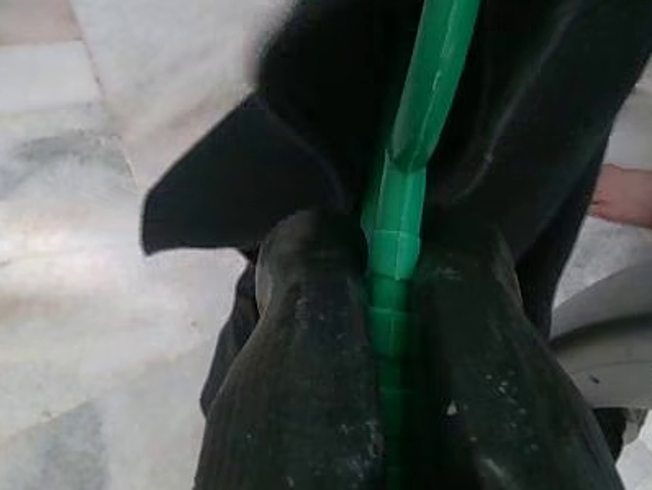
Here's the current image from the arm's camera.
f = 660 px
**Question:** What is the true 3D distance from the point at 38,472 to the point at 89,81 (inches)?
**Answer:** approx. 20.3 inches

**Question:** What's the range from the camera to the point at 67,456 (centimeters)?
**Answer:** approx. 70.7 centimeters

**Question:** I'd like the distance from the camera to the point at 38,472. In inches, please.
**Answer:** approx. 27.4 inches

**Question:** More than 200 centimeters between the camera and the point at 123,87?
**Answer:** nope

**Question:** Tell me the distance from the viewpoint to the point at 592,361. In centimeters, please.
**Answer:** approx. 37.4 centimeters

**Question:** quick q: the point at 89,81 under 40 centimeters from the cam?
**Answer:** nope

